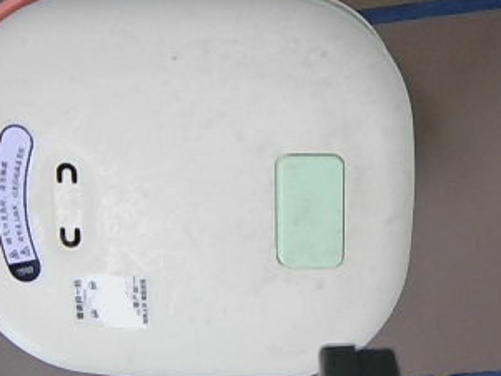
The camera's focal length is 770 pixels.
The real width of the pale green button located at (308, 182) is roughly 1.0in.
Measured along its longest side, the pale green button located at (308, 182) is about 1.7in.
